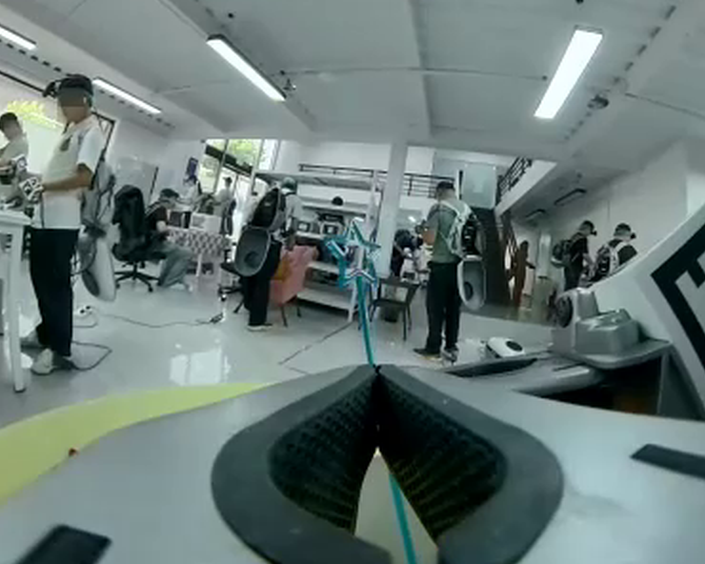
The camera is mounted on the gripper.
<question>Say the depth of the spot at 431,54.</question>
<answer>2.21 m.</answer>
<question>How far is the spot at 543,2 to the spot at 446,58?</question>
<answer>1.12 m.</answer>
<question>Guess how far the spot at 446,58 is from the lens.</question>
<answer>2.22 m.</answer>
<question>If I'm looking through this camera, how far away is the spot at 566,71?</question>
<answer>1.47 m.</answer>
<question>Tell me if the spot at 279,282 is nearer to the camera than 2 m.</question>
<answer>No.</answer>
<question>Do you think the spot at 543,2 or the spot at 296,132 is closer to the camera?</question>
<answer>The spot at 543,2.</answer>
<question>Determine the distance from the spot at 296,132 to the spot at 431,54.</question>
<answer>2.84 m.</answer>
